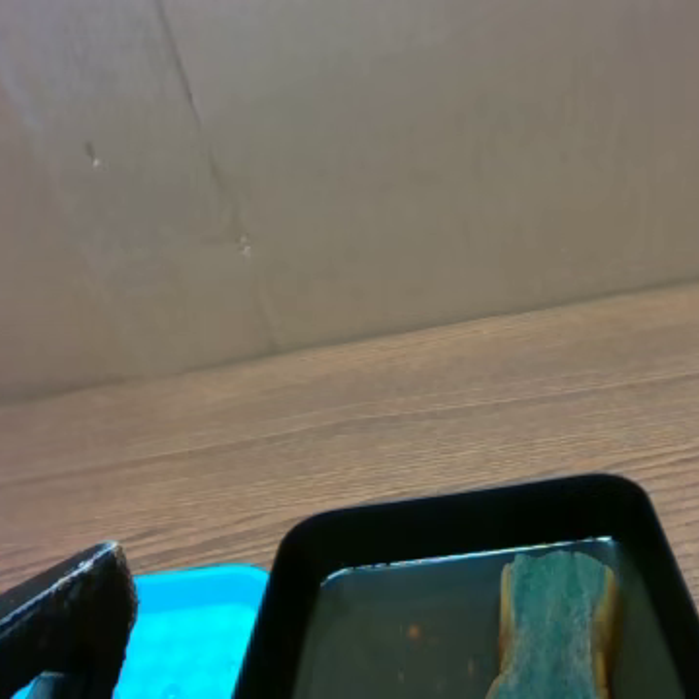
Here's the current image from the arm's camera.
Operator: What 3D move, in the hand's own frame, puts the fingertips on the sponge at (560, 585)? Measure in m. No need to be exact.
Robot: It's 0.06 meters to the right, 0.14 meters down and 0.14 meters forward.
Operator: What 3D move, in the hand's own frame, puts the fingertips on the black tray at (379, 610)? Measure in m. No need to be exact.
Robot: It's 0.03 meters to the left, 0.19 meters down and 0.17 meters forward.
